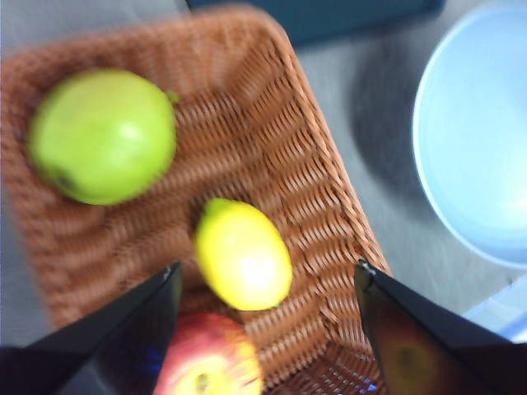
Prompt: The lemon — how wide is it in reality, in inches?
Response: 2.2in

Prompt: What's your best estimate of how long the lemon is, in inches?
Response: 3.3in

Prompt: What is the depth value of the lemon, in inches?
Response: 9.2in

